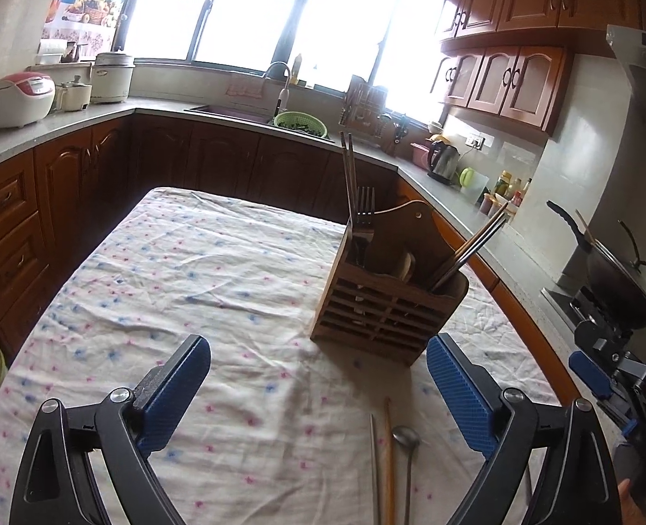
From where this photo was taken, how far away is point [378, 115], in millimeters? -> Approximately 1611 millimeters
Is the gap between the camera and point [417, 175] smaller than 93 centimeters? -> Nope
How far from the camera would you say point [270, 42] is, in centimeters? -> Approximately 158.1 centimeters
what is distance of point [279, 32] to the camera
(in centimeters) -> Approximately 154.3 centimeters
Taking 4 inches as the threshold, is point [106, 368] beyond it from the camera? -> Yep
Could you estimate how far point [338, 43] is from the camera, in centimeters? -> Approximately 162.6 centimeters
